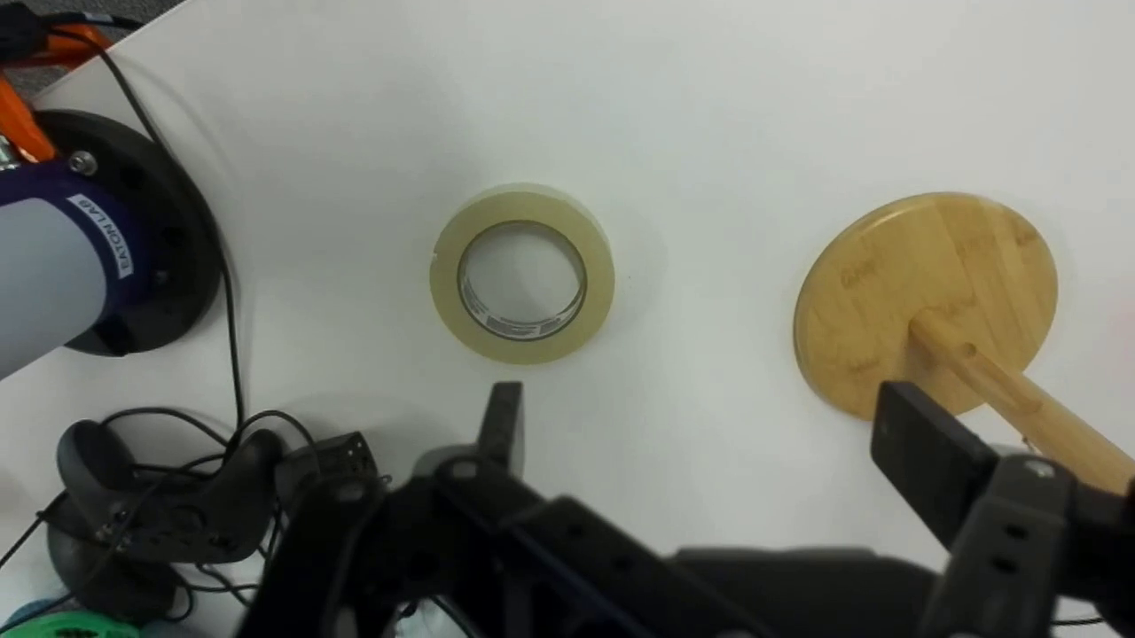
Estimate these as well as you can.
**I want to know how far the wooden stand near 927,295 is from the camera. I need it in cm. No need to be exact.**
Approximately 42 cm

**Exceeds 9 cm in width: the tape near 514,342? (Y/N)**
Y

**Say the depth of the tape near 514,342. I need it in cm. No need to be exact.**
Approximately 43 cm

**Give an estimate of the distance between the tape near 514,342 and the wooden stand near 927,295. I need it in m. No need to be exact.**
Approximately 0.27 m

